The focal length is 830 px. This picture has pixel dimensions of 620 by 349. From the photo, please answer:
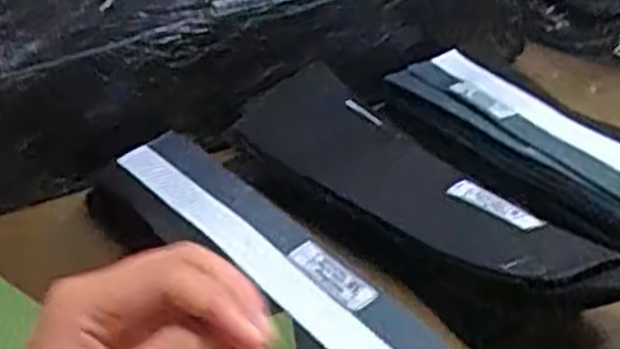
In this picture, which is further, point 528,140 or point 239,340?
point 528,140

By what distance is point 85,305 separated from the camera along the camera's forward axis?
11.76 inches

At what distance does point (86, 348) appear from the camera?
0.977 ft

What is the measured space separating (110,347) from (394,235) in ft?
0.894

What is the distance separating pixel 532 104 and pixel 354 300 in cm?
23.1

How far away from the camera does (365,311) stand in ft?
1.497

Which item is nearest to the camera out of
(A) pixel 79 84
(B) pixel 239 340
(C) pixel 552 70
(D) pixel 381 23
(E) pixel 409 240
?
(B) pixel 239 340

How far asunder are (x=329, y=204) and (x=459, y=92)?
0.524 feet

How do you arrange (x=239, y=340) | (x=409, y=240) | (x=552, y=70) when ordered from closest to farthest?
(x=239, y=340) → (x=409, y=240) → (x=552, y=70)

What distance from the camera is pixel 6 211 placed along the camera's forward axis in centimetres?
64.2

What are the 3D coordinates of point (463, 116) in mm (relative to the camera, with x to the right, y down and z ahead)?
(119, -45, 652)

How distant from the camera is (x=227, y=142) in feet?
2.218

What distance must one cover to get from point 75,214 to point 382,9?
0.993 ft

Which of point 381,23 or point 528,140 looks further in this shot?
point 381,23

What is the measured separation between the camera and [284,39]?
67.2 centimetres

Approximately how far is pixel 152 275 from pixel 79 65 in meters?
0.354

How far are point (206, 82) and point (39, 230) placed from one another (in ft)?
0.587

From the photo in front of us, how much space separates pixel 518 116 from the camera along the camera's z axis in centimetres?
62.6

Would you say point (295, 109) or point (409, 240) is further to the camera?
point (295, 109)

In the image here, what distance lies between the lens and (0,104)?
61.1 centimetres

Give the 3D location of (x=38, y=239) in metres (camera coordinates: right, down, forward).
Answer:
(-0.219, 0.053, 0.663)

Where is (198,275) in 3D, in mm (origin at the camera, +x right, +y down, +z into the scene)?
(-41, 36, 302)

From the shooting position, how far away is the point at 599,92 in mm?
815
